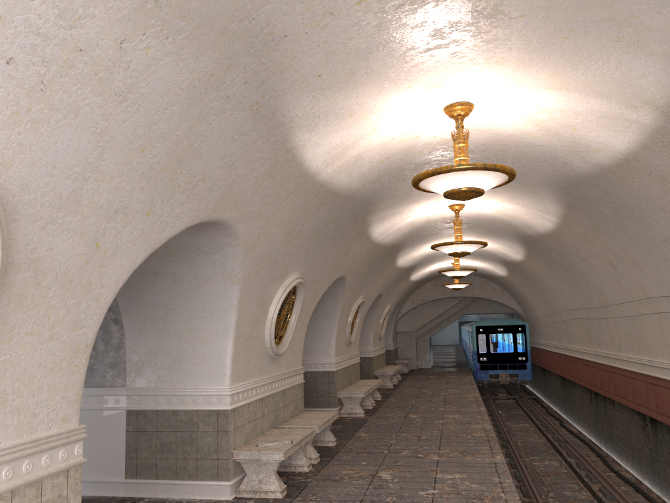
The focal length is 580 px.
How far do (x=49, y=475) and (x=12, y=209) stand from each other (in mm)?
1720

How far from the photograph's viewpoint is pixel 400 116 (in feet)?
19.1

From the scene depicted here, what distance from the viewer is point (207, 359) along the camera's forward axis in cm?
671

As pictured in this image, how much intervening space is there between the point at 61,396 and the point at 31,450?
1.28 feet

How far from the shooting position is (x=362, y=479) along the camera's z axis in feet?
23.5

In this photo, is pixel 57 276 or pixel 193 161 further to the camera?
pixel 193 161

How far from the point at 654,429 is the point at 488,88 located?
23.6 ft

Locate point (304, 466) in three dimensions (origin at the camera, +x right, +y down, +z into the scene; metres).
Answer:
(-0.40, 2.83, 7.63)

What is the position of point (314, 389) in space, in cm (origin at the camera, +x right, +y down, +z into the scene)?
(-44, 296, 1245)

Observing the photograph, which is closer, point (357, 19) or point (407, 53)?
point (357, 19)

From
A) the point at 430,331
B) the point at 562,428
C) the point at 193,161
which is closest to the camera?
the point at 193,161

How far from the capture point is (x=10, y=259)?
316 centimetres

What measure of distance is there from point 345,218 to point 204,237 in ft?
9.75

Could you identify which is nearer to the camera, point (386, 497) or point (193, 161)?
point (193, 161)

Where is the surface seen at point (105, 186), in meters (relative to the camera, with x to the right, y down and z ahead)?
(-1.43, -0.41, 3.63)

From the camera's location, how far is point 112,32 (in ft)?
9.48

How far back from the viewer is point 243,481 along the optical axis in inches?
259

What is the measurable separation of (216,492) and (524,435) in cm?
1149

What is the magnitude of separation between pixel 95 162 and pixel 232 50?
1083 millimetres

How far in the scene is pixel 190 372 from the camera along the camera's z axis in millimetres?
6737

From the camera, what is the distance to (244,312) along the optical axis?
22.4 ft

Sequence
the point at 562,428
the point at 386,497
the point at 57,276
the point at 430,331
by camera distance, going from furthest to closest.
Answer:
the point at 430,331, the point at 562,428, the point at 386,497, the point at 57,276

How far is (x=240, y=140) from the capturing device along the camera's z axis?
4595 mm
